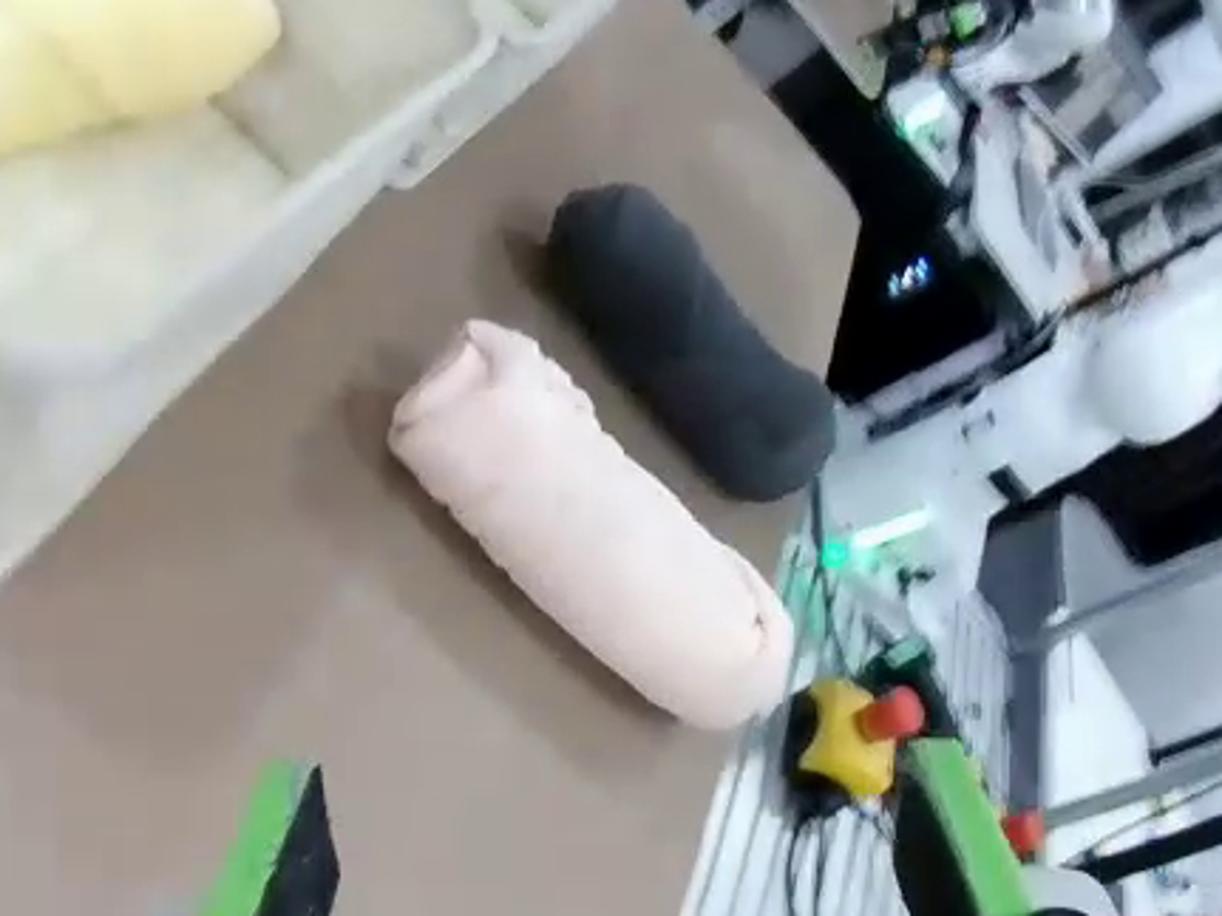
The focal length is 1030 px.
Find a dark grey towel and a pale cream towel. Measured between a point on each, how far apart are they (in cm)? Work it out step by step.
Dark grey towel: at (630, 270), depth: about 54.2 cm
Pale cream towel: at (497, 432), depth: about 40.9 cm
Offset in the image plane: about 11.1 cm
Depth offset = 54.2 - 40.9 = 13.3 cm
Straight-line distance = sqrt(offset in the image plane^2 + depth offset^2) = sqrt(11.1^2 + 13.3^2) = 17.3 cm
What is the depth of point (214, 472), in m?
0.37
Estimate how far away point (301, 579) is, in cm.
38.0
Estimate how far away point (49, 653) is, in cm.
29.7
